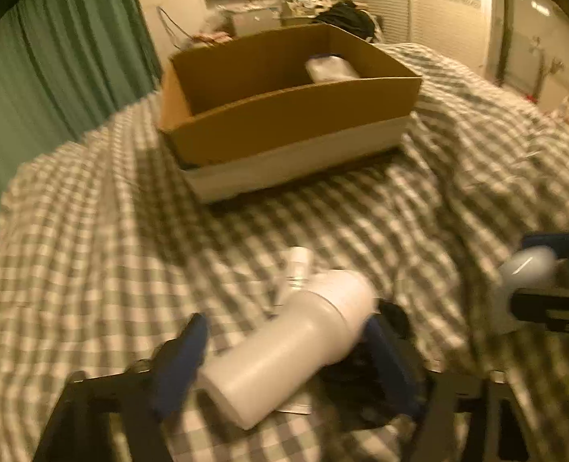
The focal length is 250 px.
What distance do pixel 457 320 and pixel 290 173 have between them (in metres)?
0.18

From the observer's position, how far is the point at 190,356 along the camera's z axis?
8.1cm

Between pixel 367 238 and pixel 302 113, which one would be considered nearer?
pixel 302 113

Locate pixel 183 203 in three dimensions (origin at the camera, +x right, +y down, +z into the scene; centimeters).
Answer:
(-10.2, -2.9, 23.5)

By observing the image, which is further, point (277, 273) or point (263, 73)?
point (263, 73)

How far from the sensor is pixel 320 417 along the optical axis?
0.348ft

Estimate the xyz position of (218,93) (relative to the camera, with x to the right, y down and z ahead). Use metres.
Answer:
(-0.088, -0.187, 0.289)

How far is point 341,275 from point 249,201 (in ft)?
0.42

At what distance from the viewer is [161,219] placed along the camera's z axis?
0.22m

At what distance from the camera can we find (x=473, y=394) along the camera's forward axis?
4.8cm

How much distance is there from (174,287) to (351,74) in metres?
0.28

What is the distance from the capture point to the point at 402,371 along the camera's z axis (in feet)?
0.22

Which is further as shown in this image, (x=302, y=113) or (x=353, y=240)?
(x=353, y=240)

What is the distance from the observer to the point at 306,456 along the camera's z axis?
0.09 meters

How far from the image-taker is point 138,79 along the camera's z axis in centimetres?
152.3

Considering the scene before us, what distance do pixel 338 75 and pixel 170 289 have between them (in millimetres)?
268

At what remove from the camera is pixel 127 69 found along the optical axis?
1.42 meters
